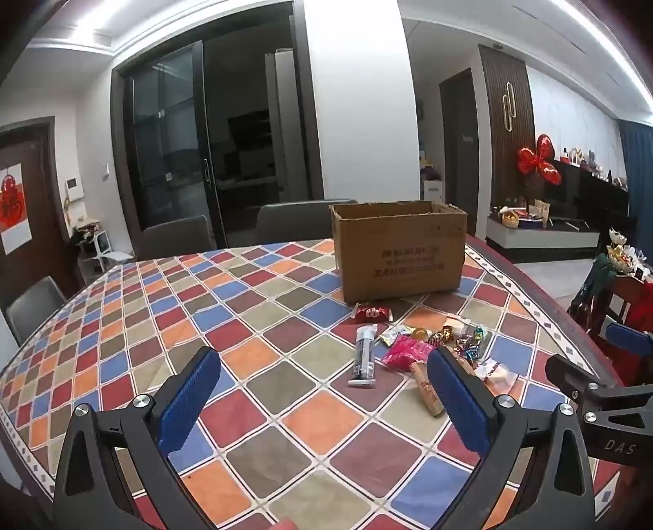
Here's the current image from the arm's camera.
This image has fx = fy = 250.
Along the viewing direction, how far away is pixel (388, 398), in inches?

10.2 inches

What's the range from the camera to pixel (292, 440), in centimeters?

22.1 centimeters

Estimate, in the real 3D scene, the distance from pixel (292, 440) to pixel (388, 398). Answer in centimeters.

11.9 centimeters

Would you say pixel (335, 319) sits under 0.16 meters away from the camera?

No

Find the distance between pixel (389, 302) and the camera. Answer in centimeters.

43.5 centimeters

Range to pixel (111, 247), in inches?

62.1 inches

